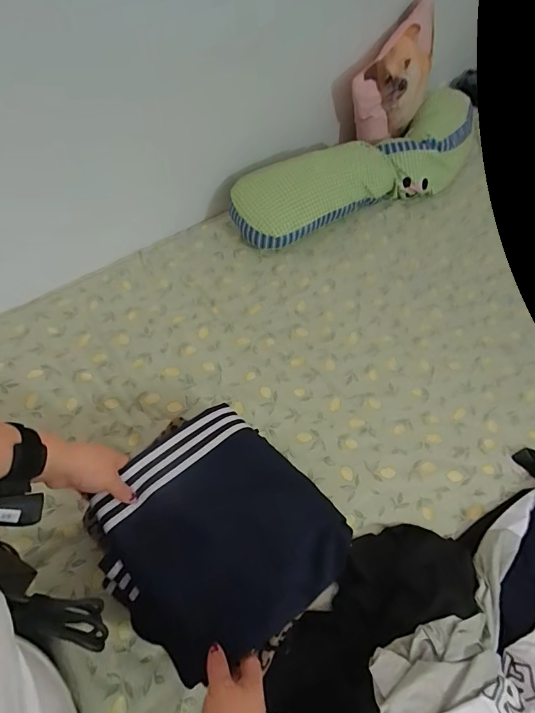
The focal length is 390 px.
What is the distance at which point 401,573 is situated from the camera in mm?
564

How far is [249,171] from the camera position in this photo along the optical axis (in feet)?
3.088

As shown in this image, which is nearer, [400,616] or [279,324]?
[400,616]

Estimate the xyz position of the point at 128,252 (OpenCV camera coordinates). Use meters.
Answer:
(-0.330, -0.248, 0.930)

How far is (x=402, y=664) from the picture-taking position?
471mm

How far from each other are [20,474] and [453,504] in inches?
25.02

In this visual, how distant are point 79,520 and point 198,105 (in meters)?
0.705

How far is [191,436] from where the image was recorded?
573mm

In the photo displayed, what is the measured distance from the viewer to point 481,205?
3.659 ft

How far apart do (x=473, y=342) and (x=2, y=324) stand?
3.152 ft

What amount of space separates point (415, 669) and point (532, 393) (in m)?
0.557

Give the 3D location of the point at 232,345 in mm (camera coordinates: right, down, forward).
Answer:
(-70, -21, 782)

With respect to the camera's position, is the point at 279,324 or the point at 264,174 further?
the point at 264,174

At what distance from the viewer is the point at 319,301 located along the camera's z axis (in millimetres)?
861

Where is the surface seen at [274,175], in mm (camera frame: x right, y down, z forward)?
(16, -433, 934)

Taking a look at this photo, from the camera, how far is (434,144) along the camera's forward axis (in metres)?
0.982

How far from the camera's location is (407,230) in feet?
3.277

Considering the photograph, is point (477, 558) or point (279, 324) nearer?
point (477, 558)

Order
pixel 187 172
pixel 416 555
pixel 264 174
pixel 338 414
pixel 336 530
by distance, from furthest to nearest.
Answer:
pixel 264 174, pixel 187 172, pixel 338 414, pixel 416 555, pixel 336 530

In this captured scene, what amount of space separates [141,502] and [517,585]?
0.555m

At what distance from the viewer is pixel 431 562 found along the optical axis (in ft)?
1.849

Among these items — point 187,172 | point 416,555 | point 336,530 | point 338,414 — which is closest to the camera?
point 336,530

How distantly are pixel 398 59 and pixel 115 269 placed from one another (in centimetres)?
84.0
